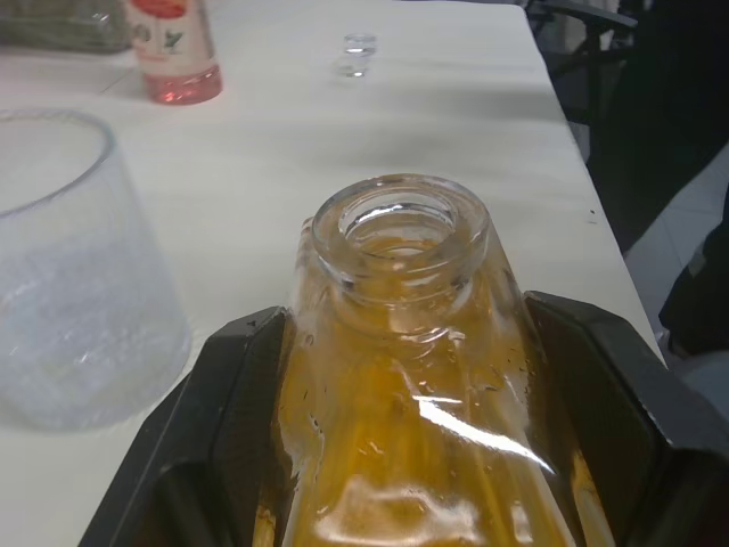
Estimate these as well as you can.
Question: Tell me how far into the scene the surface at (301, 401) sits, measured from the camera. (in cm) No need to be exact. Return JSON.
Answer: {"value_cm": 8}

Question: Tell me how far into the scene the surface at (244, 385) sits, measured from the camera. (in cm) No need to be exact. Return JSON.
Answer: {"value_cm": 7}

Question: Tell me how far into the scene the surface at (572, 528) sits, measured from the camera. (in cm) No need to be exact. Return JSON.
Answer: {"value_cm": 6}

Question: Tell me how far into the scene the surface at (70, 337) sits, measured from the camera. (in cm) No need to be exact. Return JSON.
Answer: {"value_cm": 14}

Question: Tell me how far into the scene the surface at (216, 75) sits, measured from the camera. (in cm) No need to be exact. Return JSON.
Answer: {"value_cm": 37}

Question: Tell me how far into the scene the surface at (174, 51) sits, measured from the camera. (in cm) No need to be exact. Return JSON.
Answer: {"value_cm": 34}

